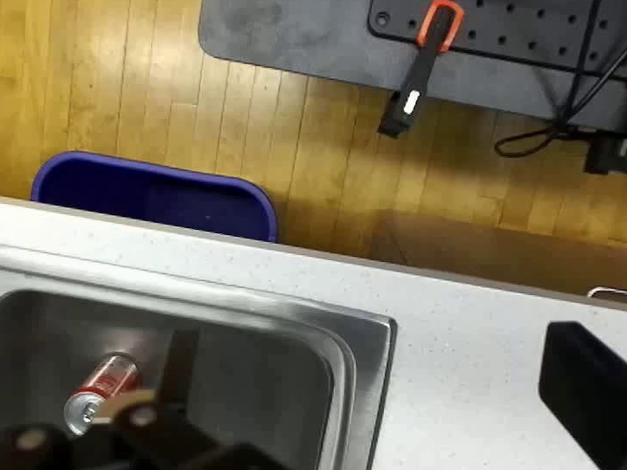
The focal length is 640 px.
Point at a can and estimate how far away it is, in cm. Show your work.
Location: (114, 379)
Edges: (65, 420), (133, 362)
Size in pixels = sqrt((133 - 65)**2 + (420 - 362)**2) = 89 px
True size ~ 10.5 cm
Depth = focal length * true size / size in pixels = 640 * 10.5 / 89 = 75.5 cm
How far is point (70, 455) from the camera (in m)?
0.112
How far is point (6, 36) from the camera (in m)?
1.441
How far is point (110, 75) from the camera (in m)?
1.444
